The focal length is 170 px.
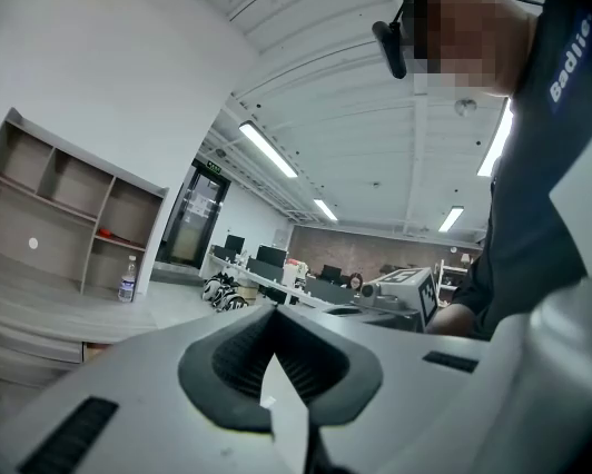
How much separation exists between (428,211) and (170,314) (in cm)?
501.0

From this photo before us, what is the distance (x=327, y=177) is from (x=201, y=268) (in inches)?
135.43

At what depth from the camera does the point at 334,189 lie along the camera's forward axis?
141.61 inches

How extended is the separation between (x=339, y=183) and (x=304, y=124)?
1532mm

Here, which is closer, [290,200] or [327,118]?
[327,118]

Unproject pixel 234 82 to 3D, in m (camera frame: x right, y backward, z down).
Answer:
(-0.434, -0.925, -1.170)

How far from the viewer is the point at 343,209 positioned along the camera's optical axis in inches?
176.99

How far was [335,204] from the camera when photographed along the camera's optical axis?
169.01 inches

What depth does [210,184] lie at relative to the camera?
362.9 cm

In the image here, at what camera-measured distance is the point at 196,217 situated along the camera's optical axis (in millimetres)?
3457

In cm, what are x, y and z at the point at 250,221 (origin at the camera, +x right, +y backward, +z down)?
(-127.4, -462.0, -42.4)

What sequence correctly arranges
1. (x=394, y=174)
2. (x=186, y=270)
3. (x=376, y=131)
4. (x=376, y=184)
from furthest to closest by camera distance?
(x=186, y=270), (x=376, y=184), (x=394, y=174), (x=376, y=131)

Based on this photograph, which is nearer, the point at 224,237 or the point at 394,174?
the point at 394,174

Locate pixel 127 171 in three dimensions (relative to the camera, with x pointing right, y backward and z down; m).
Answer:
(-0.799, -0.534, -0.307)

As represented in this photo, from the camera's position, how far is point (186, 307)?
7.024ft

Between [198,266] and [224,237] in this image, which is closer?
[198,266]

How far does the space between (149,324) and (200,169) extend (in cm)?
376.7

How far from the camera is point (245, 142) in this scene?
2539 mm

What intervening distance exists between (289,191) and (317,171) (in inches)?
48.18

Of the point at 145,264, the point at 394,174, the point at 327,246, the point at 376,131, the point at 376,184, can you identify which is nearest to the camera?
the point at 145,264

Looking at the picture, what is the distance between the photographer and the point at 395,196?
10.260 ft

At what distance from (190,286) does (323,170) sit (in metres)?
3.58

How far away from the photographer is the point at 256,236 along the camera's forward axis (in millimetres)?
4865
